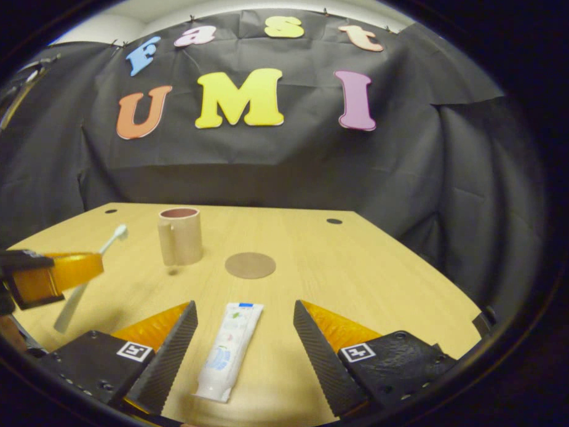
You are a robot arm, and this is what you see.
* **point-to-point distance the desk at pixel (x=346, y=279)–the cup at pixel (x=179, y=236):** 12.1 inches.
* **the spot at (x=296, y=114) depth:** 26.3 inches.
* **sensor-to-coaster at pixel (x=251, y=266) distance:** 13.6 inches.
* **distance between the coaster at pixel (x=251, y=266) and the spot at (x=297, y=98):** 27.6 inches.
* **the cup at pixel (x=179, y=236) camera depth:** 12.0 inches.
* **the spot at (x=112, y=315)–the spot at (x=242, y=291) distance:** 8.1 inches.
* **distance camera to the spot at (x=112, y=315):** 6.0 inches.
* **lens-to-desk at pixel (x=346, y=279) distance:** 12.6 inches.
